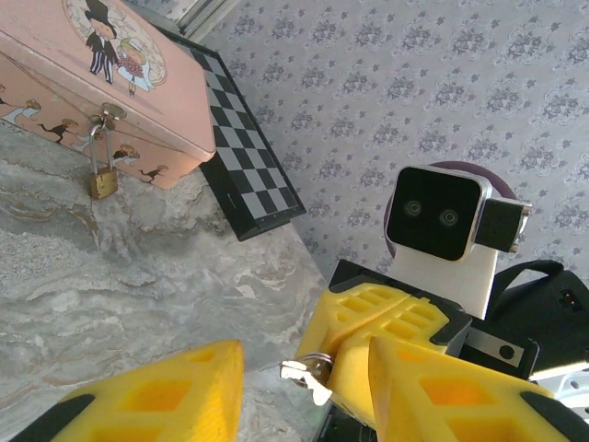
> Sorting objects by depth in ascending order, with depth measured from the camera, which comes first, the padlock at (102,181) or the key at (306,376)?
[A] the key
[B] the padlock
[A]
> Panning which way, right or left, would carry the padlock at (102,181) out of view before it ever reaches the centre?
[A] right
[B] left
[A]
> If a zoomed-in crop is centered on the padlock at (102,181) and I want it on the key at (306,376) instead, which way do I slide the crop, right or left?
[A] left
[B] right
[B]
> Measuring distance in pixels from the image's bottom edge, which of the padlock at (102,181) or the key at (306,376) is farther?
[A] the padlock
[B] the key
[A]
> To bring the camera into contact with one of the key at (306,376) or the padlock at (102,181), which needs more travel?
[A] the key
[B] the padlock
[B]
